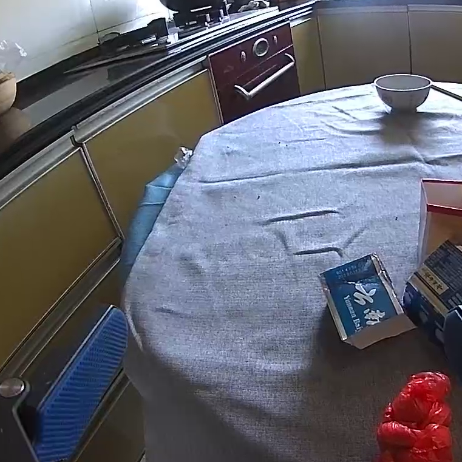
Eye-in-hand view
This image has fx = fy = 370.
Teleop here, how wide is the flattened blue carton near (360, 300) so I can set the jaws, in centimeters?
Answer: The flattened blue carton near (360, 300): about 5.6 cm.
